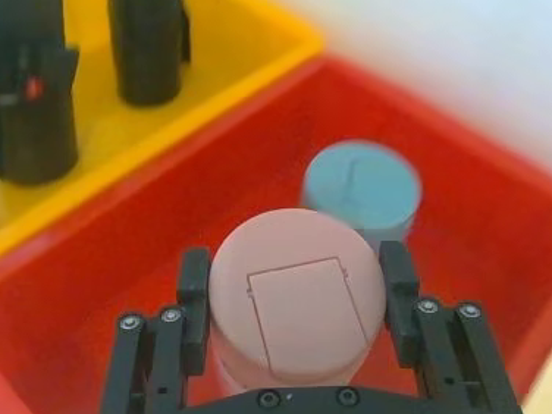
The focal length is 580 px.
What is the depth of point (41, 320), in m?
0.250
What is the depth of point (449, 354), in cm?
14.0
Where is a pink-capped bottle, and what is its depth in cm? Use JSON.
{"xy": [288, 313], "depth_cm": 15.6}
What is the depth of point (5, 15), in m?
0.245
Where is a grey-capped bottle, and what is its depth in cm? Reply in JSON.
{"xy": [361, 191], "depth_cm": 24.2}
